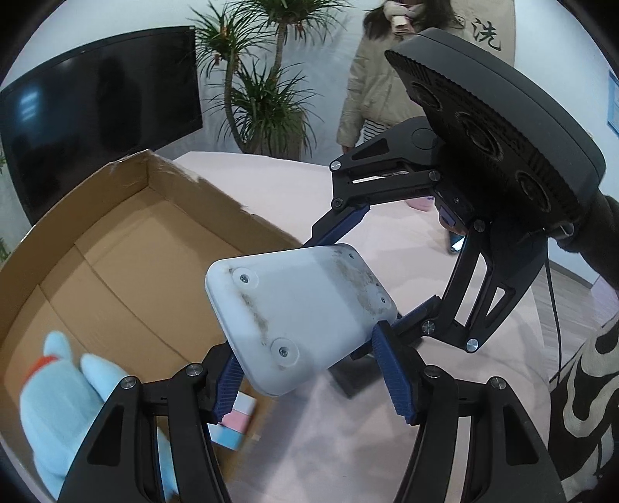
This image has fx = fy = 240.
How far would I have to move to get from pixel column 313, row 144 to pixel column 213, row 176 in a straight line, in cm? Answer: 120.5 cm
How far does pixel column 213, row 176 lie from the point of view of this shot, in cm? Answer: 63.6 cm
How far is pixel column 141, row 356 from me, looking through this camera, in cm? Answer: 19.7 cm
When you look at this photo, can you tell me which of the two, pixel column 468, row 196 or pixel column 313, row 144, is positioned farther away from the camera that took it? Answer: pixel column 313, row 144
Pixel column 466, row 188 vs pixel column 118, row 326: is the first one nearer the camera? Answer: yes
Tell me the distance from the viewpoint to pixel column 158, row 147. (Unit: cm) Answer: 93.6 cm
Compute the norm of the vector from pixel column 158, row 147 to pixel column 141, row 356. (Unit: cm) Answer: 118.0 cm
